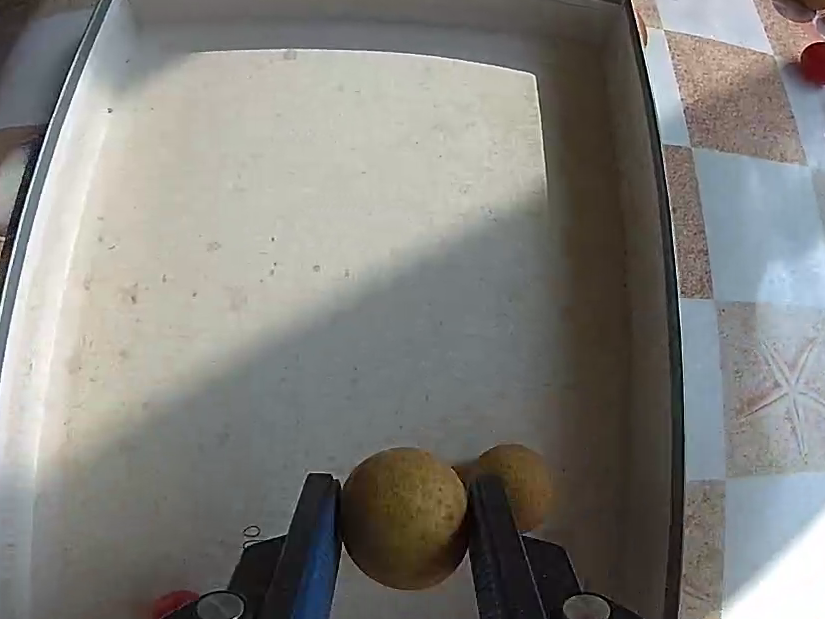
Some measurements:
(1) Would a person carrying the shallow white tray at (335,211) over to the small red tomato at (824,63) have to move it toward the right or the left side of the photo?
Solution: right
(2) To get to the round tan-brown fruit at (401,514), which way along the depth axis does the small red tomato at (824,63) move, closer to the camera or farther from it?
Solution: closer
(3) Taking the round tan-brown fruit at (401,514) as reference, does the small red tomato at (824,63) lie to the right or left of it in the picture?
Solution: right
(4) On screen, must the shallow white tray at (335,211) move down or up to reach the small red tomato at (824,63)?
Solution: up
(5) Is the round tan-brown fruit at (401,514) more than 2 in wide from edge to edge? (yes/no)
Solution: no
(6) With the camera as the reference point, is the round tan-brown fruit at (401,514) closer or farther than the shallow white tray at (335,211)?
Solution: closer
(7) The round tan-brown fruit at (401,514) won't move. To reach it, does the small red tomato at (824,63) go up or down in the image?
Solution: down
